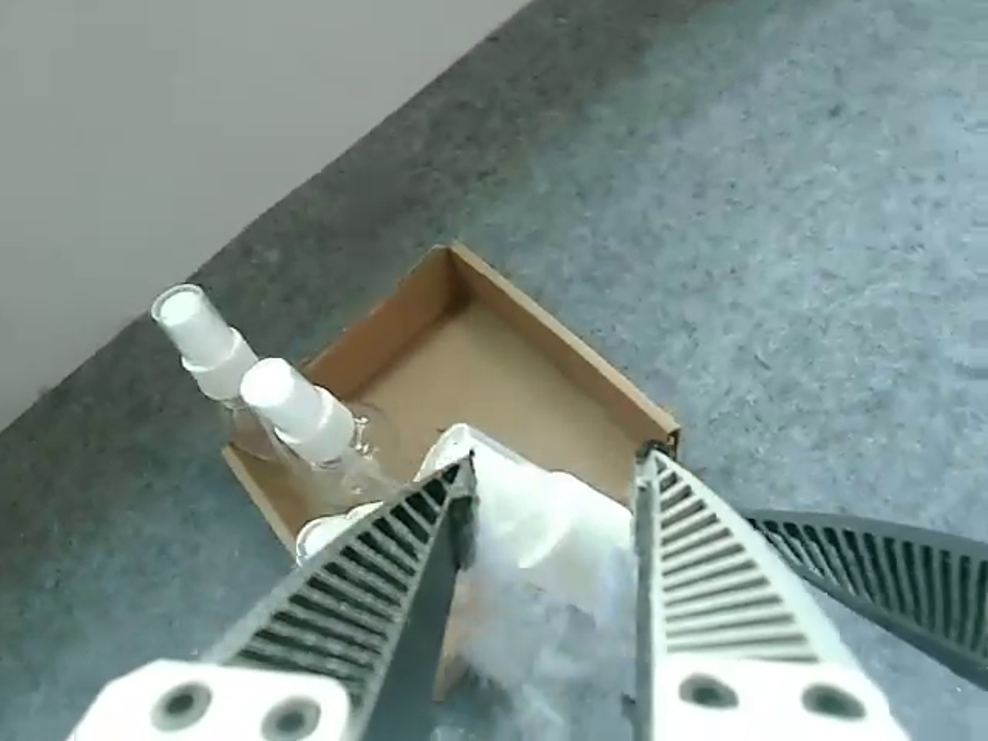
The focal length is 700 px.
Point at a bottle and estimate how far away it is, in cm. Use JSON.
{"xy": [218, 355], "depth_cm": 24.9}
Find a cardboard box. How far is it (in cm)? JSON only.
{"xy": [457, 348], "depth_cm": 37.1}
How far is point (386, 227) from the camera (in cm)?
42.3
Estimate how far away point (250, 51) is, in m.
0.39
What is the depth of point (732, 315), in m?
0.34
